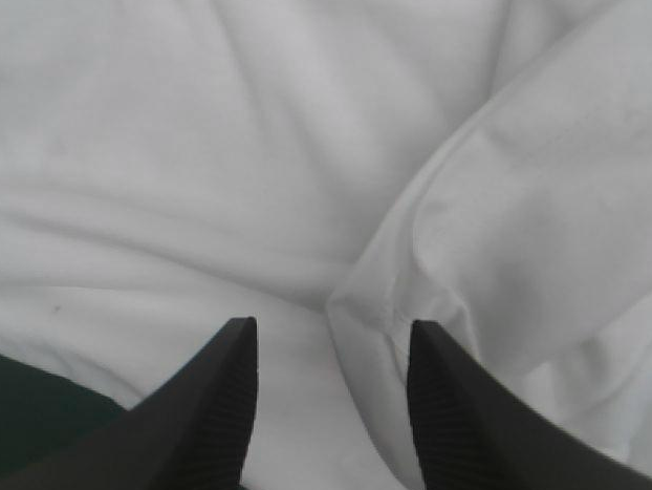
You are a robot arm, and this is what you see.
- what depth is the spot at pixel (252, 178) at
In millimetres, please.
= 156
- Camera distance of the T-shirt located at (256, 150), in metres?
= 0.151
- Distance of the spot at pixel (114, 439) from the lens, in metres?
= 0.073
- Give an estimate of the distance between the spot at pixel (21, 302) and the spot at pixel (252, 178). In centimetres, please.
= 13.1
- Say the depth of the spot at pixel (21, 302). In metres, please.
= 0.221
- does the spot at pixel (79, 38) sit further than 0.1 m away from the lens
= Yep
